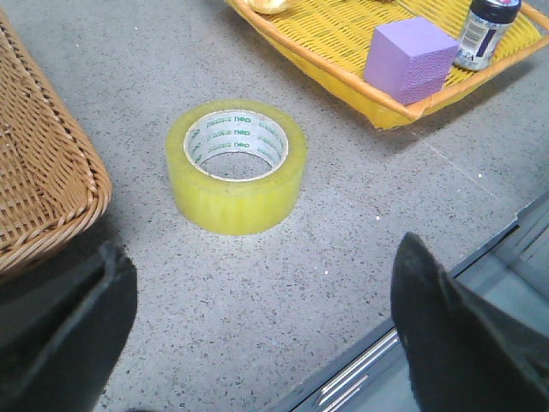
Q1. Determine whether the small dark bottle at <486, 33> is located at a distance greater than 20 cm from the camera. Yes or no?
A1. yes

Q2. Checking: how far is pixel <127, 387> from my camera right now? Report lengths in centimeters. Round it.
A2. About 25 cm from the camera.

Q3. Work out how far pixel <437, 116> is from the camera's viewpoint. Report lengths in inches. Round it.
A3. 18 in from the camera.

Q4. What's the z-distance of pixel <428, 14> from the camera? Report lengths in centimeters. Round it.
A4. Looks like 56 cm.

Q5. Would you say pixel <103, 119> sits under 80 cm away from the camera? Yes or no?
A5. yes

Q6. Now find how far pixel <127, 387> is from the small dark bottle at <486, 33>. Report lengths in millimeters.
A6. Looks like 471 mm.

